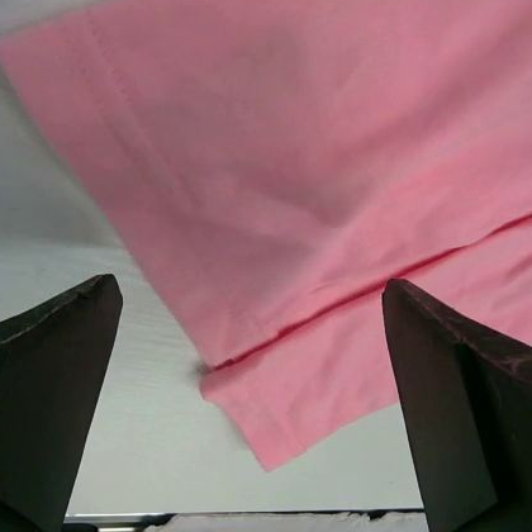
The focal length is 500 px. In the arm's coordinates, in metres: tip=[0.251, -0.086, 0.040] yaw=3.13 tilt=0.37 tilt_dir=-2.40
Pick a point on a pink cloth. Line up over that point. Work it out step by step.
Pink cloth: pixel (331, 110)
Going straight down, the gripper lands at: (229, 237)
Gap right in the picture ≈ 0.033 m
Gap up in the picture ≈ 0.042 m
Picture right, in the arm's axes = (cos(yaw), sin(yaw)) = (cos(3.13), sin(3.13)) = (-1.000, 0.012)
Picture up, in the arm's axes = (-sin(yaw), cos(yaw)) = (-0.012, -1.000)
Move = gap right × picture right + gap up × picture up = 0.033 × (-1.000, 0.012) + 0.042 × (-0.012, -1.000) = (-0.034, -0.042) m
New position = tip + move = (0.251, -0.086) + (-0.034, -0.042) = (0.217, -0.128) m
Length of the move = √((-0.034)² + (-0.042)²) = 0.054 m
Lined up before the move (within 0.02 m)? 0.054 ≥ 0.02, so no
